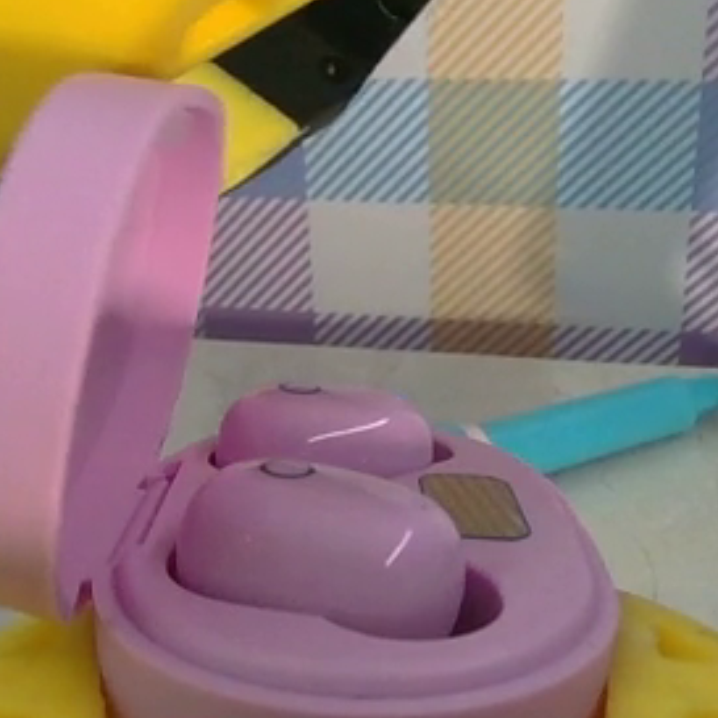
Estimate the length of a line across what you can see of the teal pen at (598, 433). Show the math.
Physical size ≈ 3.3 cm
Opposite edges: (589, 394), (604, 455)
Apparent size = √((604 − 589)² + (455 − 394)²) = 63 px
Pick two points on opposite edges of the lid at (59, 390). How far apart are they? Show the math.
Physical size ≈ 3.5 cm
Opposite edges: (9, 606), (131, 81)
Apparent size = √((131 − 9)² + (606 − 81)²) = 539 px
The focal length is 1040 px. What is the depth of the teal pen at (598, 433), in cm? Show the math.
Distance = focal length × physical size ÷ apparent size = 1040 × 3.3 ÷ 63 = 54.5 cm
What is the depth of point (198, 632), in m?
0.064
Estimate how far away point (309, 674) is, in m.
0.061
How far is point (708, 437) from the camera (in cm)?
57.3
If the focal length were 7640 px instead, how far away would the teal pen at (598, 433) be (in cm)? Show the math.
Distance = focal length × physical size ÷ apparent size = 7640 × 3.3 ÷ 63 = 400.2 cm
